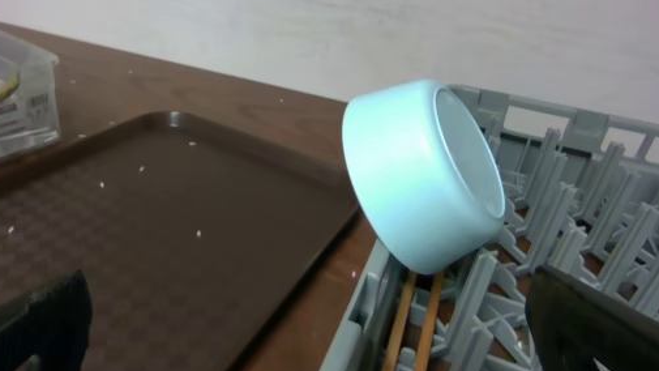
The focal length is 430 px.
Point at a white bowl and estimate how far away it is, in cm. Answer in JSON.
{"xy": [418, 157], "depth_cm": 21.2}
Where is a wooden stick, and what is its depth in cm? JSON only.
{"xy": [389, 365], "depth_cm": 24.8}
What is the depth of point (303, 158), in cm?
47.1
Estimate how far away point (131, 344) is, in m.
0.267
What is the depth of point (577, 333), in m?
0.078
